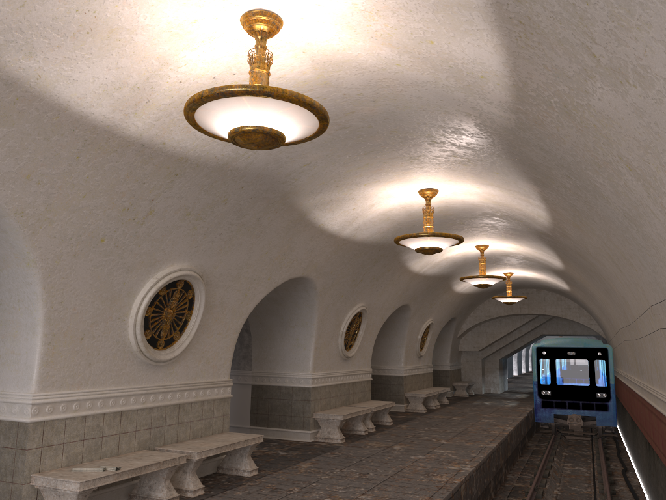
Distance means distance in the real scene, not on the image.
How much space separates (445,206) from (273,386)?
476 centimetres

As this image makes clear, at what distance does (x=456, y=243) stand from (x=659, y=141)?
5496mm

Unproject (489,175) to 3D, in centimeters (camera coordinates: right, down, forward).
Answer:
(194, -92, 716)

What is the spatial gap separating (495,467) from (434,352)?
1156 cm

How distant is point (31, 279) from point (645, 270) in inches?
223

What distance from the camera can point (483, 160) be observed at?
258 inches

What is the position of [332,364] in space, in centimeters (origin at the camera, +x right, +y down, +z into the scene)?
(-2, 231, 1165)

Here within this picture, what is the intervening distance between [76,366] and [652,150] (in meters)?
5.37

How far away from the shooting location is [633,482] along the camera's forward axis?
1234 centimetres

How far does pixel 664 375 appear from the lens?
22.0 ft

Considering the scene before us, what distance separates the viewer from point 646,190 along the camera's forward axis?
3636mm

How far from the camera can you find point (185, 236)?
661 cm

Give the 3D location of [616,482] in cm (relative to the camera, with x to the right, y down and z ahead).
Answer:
(605, 496, 1231)

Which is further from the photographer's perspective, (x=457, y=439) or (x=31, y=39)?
(x=457, y=439)

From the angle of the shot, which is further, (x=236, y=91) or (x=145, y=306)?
(x=145, y=306)

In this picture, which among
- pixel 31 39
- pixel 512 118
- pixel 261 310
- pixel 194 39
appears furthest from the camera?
pixel 261 310

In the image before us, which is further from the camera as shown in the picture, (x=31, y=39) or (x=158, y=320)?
(x=158, y=320)

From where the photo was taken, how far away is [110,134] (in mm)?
4911

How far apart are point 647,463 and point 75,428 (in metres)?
10.2

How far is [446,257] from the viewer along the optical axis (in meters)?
13.5

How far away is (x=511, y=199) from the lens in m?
8.05

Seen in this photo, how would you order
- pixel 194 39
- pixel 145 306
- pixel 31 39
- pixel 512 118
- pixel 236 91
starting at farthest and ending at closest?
pixel 145 306 > pixel 512 118 > pixel 194 39 > pixel 31 39 > pixel 236 91

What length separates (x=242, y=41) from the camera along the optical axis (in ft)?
14.5
